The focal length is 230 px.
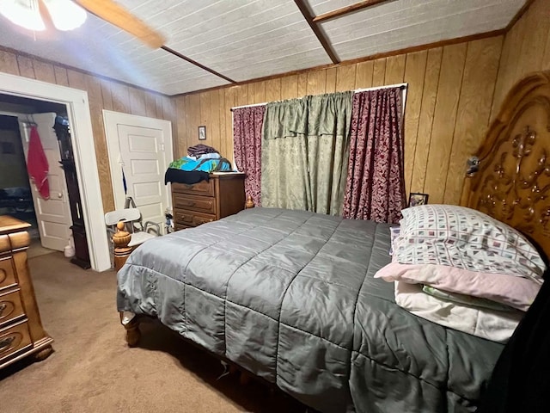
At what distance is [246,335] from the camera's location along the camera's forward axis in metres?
1.03

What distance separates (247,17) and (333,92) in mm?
1130

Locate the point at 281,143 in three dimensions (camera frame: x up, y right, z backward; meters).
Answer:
(0.74, 0.08, -2.63)

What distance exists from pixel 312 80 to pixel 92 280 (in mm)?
3260

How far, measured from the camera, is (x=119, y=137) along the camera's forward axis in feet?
9.26

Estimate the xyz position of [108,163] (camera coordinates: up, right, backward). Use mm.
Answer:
(531, -2036, -2756)

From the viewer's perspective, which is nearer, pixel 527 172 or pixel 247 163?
pixel 527 172

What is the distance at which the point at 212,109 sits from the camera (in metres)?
3.12

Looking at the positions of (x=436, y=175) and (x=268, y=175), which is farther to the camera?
(x=268, y=175)

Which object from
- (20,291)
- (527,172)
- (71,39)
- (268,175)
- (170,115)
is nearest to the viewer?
(527,172)

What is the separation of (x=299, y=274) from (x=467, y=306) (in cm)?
63

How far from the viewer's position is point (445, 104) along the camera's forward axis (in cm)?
195

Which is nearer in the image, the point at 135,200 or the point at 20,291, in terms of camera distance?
the point at 20,291

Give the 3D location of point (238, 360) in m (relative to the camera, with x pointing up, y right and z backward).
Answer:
(-0.73, -0.17, -1.08)

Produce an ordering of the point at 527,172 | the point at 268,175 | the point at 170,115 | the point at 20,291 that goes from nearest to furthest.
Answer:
1. the point at 527,172
2. the point at 20,291
3. the point at 268,175
4. the point at 170,115

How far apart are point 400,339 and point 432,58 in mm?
2282

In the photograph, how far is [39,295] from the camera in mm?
2180

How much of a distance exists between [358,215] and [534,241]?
132cm

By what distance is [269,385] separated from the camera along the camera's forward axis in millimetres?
1074

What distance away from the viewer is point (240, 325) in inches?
41.3

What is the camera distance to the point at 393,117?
2.09 metres

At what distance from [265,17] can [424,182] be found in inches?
75.1

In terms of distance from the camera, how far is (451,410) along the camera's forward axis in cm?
69
